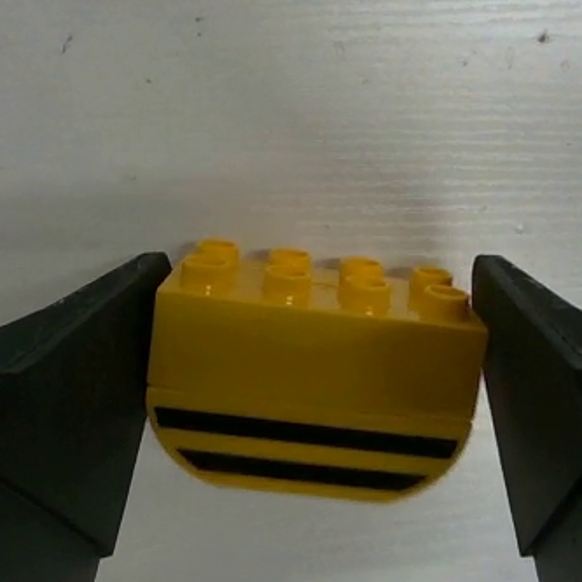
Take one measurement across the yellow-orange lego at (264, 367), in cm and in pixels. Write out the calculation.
Physical span ≈ 6.2 cm
Endpoints: (151, 354), (475, 393)
Apparent span = √((475 - 151)² + (393 - 354)²) = 326 px
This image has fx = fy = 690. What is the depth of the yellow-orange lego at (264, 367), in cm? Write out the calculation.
Depth = focal length × physical span / apparent span = 690 × 6.2 / 326 = 13.1 cm
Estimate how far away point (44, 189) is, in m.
0.152
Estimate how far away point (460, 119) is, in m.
0.162
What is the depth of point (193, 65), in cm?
15.2
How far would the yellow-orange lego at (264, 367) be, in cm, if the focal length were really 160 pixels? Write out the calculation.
Depth = focal length × physical span / apparent span = 160 × 6.2 / 326 = 3.0 cm
